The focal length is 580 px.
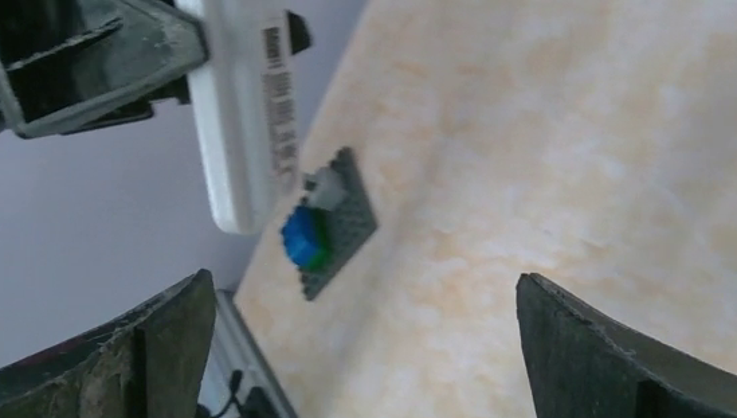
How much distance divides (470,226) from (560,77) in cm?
13.9

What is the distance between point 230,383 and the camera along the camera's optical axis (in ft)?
2.42

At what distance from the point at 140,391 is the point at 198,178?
70.0 cm

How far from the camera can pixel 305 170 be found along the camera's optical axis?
0.75 metres

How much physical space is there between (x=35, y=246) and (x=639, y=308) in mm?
678

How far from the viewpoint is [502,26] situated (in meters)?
0.52

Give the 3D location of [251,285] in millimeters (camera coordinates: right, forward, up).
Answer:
(-155, 779, -102)

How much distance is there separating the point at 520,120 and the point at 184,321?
39.9 centimetres

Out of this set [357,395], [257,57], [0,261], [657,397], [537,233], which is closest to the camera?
[657,397]

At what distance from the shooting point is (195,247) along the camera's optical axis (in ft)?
2.65

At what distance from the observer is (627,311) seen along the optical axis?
35.9cm

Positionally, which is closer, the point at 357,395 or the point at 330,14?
the point at 357,395

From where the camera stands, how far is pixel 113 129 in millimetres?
703

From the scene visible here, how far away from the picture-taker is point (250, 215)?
0.22m

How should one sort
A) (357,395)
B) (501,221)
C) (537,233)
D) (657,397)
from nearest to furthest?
(657,397), (537,233), (501,221), (357,395)

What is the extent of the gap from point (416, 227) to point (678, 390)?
466 mm

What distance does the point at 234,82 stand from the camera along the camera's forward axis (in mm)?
200

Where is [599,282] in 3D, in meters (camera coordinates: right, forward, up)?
(0.153, 0.380, -0.049)

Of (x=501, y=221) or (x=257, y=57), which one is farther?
(x=501, y=221)

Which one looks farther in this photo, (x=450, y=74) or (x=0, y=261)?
(x=0, y=261)

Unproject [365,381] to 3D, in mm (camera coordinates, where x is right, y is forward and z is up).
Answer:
(-2, 542, -160)

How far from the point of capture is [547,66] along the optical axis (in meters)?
0.47
